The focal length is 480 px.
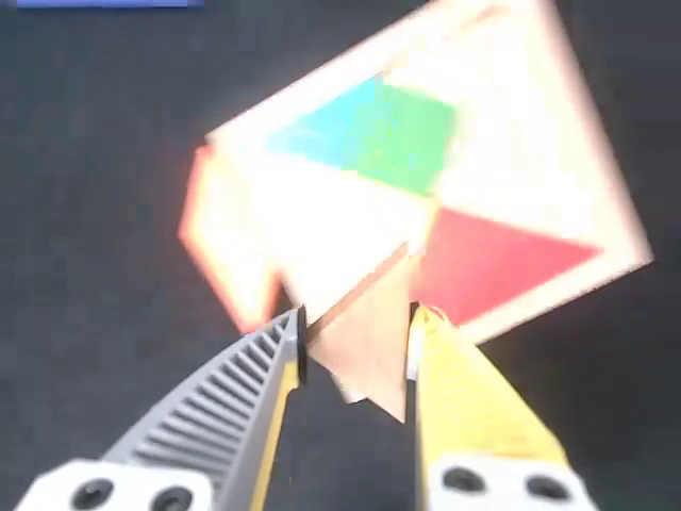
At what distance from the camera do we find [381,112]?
17.7cm

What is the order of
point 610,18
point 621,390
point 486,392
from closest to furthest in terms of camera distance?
point 486,392 < point 610,18 < point 621,390

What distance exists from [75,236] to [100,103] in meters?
0.052

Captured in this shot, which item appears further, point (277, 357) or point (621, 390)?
point (621, 390)

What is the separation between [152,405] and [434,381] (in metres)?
0.144

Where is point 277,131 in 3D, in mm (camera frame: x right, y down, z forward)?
(-19, -44, 180)

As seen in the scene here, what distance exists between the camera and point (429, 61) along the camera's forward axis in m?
0.175

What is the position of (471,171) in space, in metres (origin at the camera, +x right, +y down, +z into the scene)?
(0.054, -0.029, 0.182)

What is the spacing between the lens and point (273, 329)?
118 mm

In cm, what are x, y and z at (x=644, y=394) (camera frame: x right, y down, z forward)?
(13.0, 6.0, 20.0)

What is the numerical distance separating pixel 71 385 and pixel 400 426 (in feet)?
0.449

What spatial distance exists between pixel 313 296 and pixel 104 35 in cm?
12.4

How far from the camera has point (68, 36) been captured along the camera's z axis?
0.179 m

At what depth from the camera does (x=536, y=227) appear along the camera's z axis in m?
0.186

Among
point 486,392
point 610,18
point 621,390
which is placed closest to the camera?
point 486,392

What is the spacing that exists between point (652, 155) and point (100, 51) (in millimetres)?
208

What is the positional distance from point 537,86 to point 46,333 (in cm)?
21.2

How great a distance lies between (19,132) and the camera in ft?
0.605

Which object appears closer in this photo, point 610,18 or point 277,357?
point 277,357

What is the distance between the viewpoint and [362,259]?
188 mm

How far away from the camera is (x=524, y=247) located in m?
0.186

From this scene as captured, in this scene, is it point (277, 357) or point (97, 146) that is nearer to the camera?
point (277, 357)

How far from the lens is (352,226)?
0.185 meters
